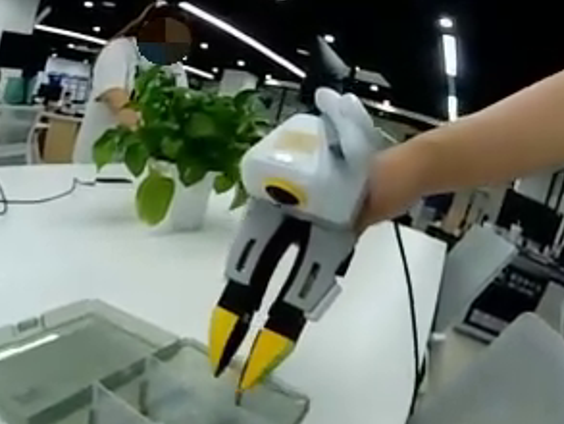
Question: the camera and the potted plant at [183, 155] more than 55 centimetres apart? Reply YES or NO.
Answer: YES

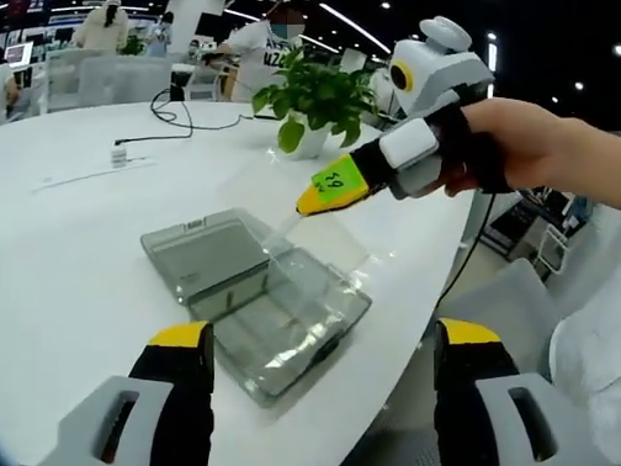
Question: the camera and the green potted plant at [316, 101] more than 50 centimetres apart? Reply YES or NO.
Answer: YES

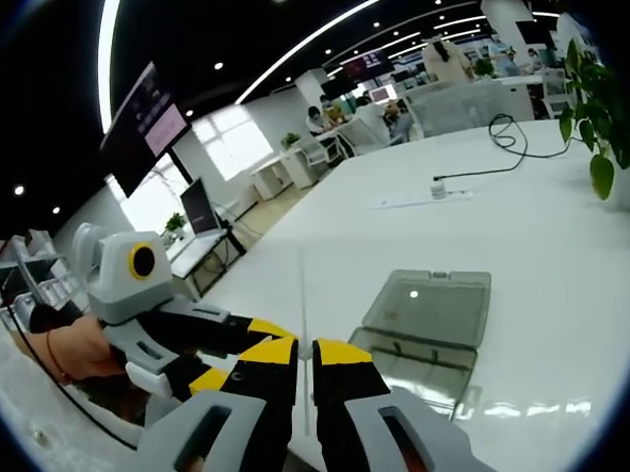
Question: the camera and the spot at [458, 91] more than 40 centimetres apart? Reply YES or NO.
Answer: YES

